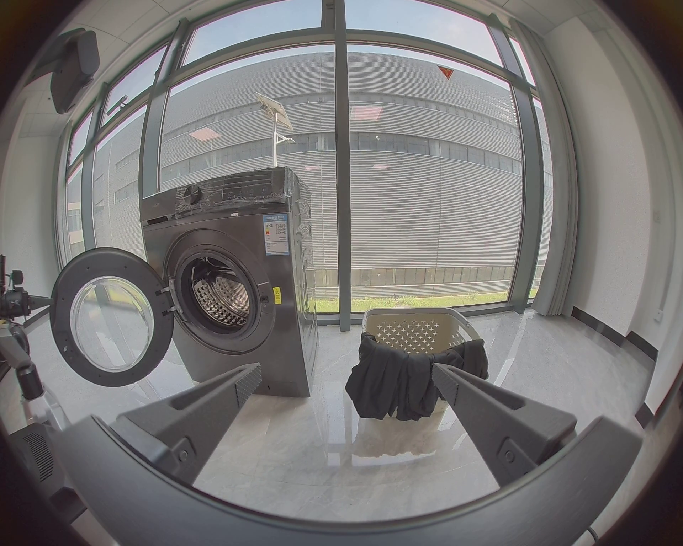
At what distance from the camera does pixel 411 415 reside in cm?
48.5

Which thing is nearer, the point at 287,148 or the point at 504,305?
the point at 287,148

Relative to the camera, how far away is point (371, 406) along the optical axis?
0.46 m

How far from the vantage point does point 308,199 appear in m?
0.75

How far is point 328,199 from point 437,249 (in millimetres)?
786

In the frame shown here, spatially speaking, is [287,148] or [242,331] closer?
[242,331]

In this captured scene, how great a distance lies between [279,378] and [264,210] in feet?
1.94

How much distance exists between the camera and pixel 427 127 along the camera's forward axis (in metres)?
0.92

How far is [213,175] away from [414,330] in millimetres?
1490

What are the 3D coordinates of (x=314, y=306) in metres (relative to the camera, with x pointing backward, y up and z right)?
(-0.888, -0.165, -0.133)

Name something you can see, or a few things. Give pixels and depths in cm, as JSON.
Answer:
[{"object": "basket", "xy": [419, 331], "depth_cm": 71.1}]

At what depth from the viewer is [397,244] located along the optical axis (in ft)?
3.80

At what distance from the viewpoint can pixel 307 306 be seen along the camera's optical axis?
0.70 meters

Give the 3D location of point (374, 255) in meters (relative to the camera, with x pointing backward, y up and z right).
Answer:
(-1.174, 0.116, 0.206)

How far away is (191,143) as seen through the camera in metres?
0.92

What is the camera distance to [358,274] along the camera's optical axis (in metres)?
1.21

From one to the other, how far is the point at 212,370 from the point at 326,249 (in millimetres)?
877

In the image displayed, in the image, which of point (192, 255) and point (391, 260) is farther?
point (391, 260)
